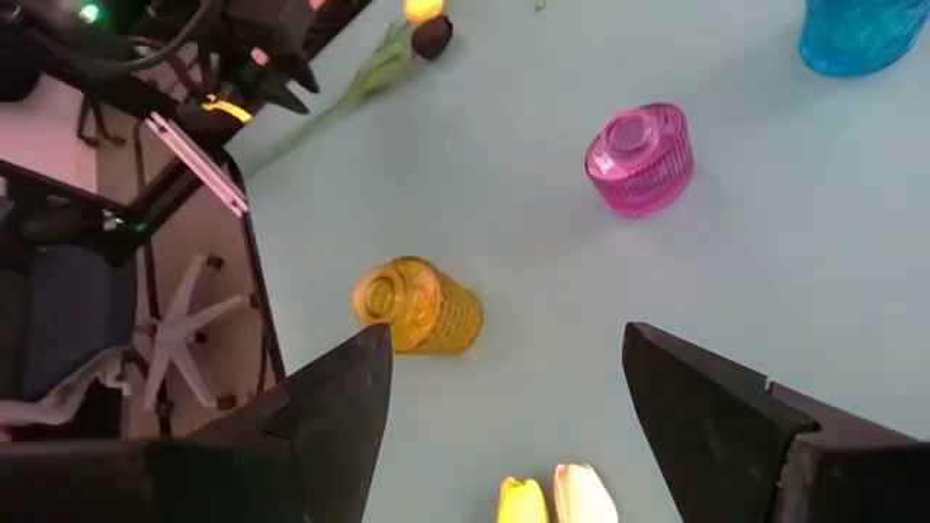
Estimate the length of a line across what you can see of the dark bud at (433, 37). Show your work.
Real span ≈ 4.6 cm
Opposite edges: (414, 50), (452, 25)
Span in the image = √((452 - 414)² + (50 - 25)²) = 45 px
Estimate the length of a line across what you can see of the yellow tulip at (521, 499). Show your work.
Real span ≈ 3.0 cm
Opposite edges: (499, 499), (544, 499)
Span in the image = 544 - 499 = 45 px
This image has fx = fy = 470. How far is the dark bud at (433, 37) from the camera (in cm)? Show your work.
Distance = focal length · real span / span in the image = 470 · 4.6 / 45 = 48.0 cm
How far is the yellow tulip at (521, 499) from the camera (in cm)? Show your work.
Distance = focal length · real span / span in the image = 470 · 3.0 / 45 = 31.3 cm
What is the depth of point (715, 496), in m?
0.074
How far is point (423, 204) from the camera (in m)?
0.454
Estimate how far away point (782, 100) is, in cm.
32.6
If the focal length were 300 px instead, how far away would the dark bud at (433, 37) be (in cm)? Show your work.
Distance = focal length · real span / span in the image = 300 · 4.6 / 45 = 30.7 cm
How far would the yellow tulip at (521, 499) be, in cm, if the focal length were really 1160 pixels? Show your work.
Distance = focal length · real span / span in the image = 1160 · 3.0 / 45 = 77.3 cm
